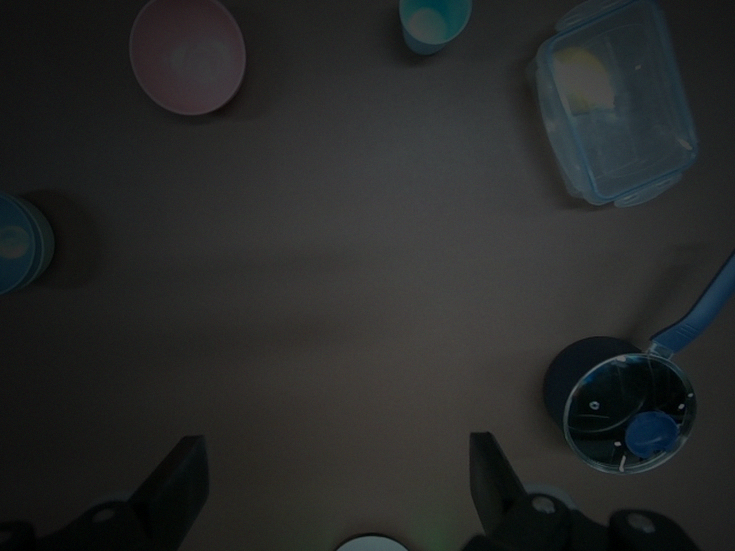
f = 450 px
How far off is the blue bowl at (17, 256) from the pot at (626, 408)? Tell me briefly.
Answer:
It's about 818 millimeters.
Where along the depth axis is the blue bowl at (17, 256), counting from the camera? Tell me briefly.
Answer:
Roughly 580 millimeters from the viewpoint.
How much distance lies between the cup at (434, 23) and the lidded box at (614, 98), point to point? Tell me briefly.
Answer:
About 238 millimeters, straight-line.
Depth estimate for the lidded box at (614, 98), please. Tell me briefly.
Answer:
532 millimeters, roughly.
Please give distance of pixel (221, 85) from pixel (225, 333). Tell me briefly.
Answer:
Best guess: 335 millimeters.
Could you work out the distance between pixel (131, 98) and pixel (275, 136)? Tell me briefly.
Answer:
I get 192 millimeters.
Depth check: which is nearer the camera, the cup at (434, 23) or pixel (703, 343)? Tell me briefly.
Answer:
That would be the cup at (434, 23).
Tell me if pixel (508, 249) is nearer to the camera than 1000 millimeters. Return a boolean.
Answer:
true
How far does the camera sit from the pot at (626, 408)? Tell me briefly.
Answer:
It's about 567 millimeters away.
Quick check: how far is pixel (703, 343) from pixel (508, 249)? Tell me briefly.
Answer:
Roughly 321 millimeters in a straight line.
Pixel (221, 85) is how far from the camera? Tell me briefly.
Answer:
I'd say 563 millimeters.
